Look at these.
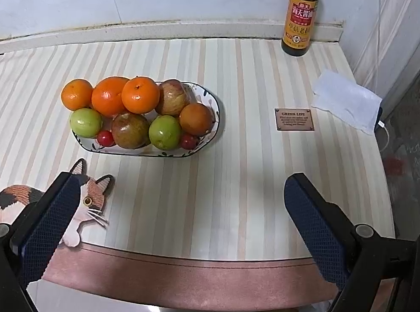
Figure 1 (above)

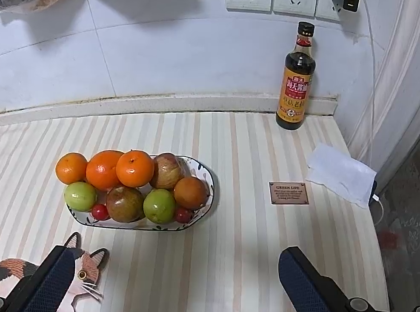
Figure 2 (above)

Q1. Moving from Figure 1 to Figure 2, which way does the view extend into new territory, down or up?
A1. up

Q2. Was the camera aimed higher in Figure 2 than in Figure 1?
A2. yes

